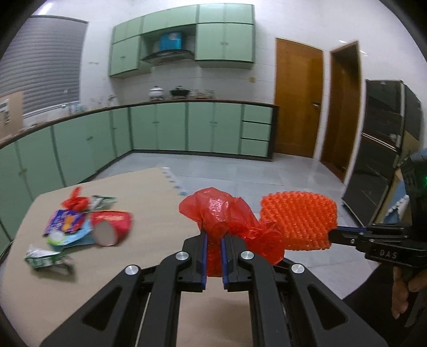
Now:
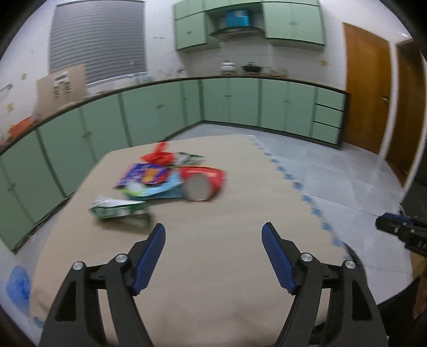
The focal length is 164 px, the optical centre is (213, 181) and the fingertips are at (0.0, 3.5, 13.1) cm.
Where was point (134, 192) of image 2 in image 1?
[56, 241]
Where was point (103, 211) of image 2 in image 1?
[33, 261]
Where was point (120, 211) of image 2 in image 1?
[45, 261]
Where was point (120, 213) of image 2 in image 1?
[46, 264]
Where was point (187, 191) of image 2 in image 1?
[97, 237]
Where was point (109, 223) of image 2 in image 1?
[41, 272]
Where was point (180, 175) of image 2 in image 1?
[91, 221]
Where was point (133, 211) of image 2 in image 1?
[54, 262]
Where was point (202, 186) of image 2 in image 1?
[108, 232]
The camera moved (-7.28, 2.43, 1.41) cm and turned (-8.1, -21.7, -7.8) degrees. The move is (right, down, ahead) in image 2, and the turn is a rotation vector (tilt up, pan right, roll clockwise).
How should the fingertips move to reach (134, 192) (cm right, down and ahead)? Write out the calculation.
Same point in image 1: (56, 241)
Lens distortion: too large to triangulate
Depth by eye ~ 28.5 cm
Right of the camera ~ -15.0 cm
Down from the camera ~ 2.1 cm
Offset = (right, down, depth) - fingertips = (-15.0, 2.1, 28.5) - (0.0, 3.5, 13.1) = (-15.0, -1.4, 15.4) cm
Would the fingertips close on that exact spot? no
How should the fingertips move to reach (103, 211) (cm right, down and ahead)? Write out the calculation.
Same point in image 1: (33, 261)
Lens distortion: too large to triangulate
Depth by eye ~ 23.4 cm
Right of the camera ~ -19.1 cm
Down from the camera ~ 5.1 cm
Offset = (right, down, depth) - fingertips = (-19.1, 5.1, 23.4) - (0.0, 3.5, 13.1) = (-19.1, 1.6, 10.3) cm
Would the fingertips close on that exact spot? no
